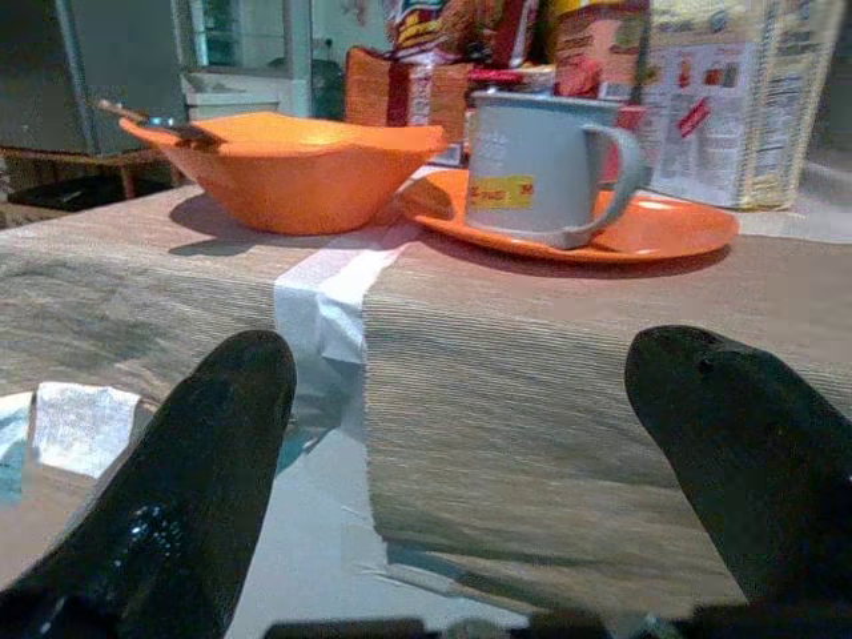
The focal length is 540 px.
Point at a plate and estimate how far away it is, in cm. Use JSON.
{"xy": [658, 229], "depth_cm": 36.6}
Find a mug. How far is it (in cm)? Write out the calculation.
Pixel: (539, 147)
Opposite edges: (468, 165), (642, 179)
Span in the image = sqrt((642 - 468)^2 + (179 - 165)^2) = 175 px
Real span: about 9.8 cm
Depth = focal length * real span / span in the image = 540 * 9.8 / 175 = 30.2 cm
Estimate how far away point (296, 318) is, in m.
0.257
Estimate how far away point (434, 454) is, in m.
0.259
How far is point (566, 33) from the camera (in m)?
0.503
